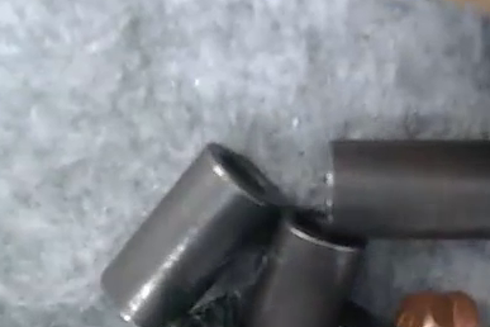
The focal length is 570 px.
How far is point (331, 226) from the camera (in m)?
0.102
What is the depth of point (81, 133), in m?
0.112
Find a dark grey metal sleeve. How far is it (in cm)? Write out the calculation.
Position in the image: (418, 189)
Edge pixels: (433, 141), (433, 237)
Span in pixels = 237 - 141 = 96 px
True span ≈ 1.7 cm
Depth = focal length × true span / span in pixels = 570 × 1.7 / 96 = 10.1 cm
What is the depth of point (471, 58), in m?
0.104
